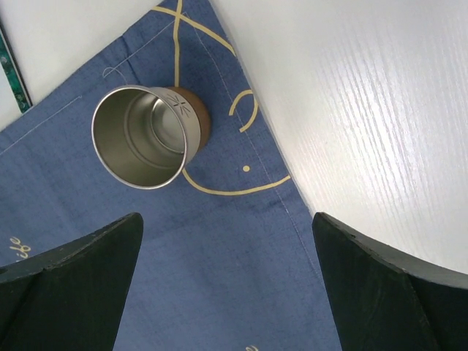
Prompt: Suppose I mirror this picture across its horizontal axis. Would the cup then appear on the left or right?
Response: left

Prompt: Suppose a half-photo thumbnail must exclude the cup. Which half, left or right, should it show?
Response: right

